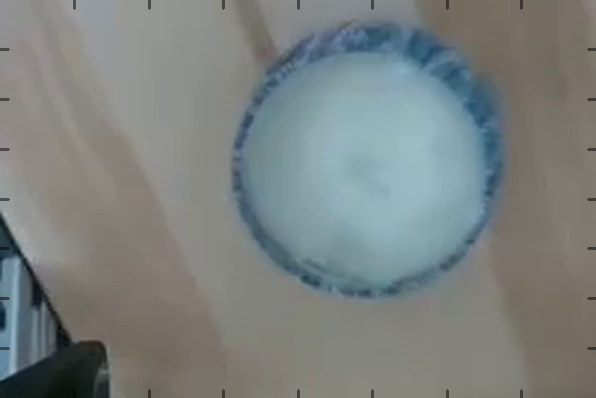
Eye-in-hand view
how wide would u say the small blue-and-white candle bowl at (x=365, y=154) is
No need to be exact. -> 0.07 m
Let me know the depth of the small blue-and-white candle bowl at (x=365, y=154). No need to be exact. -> 0.18 m
